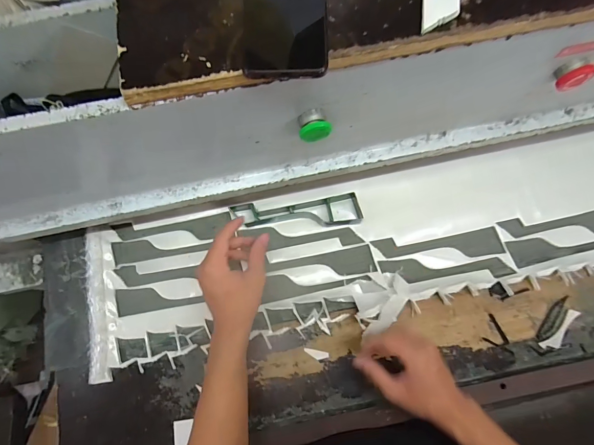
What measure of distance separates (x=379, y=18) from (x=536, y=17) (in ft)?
0.49

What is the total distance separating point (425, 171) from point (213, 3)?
1.428 ft

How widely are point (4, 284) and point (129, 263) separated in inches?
9.79

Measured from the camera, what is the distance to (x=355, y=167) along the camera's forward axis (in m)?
0.53

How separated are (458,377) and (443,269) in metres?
0.17

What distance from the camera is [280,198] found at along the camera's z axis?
22.48 inches

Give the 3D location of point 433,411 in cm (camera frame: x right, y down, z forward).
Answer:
(16.0, 22.3, 39.8)

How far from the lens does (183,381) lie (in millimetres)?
553

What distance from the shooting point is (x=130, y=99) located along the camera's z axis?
0.31 meters

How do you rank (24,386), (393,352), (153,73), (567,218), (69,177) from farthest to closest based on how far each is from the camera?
1. (24,386)
2. (567,218)
3. (69,177)
4. (393,352)
5. (153,73)

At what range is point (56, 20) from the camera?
1.246 ft

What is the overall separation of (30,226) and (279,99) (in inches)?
17.58

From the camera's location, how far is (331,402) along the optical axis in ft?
1.70

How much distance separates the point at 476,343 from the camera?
21.45 inches

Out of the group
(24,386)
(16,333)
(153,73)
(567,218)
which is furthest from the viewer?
(24,386)

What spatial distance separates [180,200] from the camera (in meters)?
0.51

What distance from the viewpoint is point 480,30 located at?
12.83 inches

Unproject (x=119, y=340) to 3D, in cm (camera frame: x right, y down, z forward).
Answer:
(-28.7, 19.1, 53.7)

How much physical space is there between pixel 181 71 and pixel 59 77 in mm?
268

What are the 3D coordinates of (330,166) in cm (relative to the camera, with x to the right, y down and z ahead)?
(5.1, -8.6, 52.3)

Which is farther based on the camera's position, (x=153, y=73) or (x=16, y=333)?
(x=16, y=333)

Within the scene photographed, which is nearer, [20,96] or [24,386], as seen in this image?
[20,96]

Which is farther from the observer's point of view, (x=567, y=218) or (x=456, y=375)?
(x=567, y=218)
